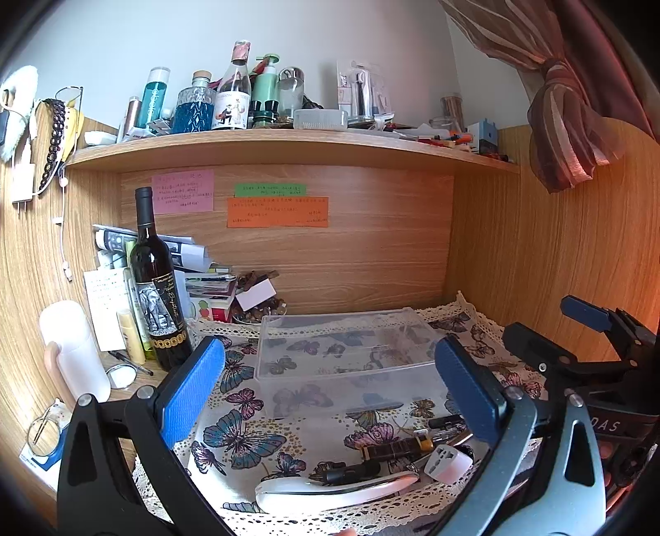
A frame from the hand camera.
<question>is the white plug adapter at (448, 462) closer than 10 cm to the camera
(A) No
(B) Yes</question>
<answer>A</answer>
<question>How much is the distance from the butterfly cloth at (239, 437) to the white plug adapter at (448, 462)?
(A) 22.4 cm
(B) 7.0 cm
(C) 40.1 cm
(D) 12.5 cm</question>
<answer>A</answer>
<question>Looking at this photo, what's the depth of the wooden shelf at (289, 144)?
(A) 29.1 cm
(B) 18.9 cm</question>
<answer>A</answer>
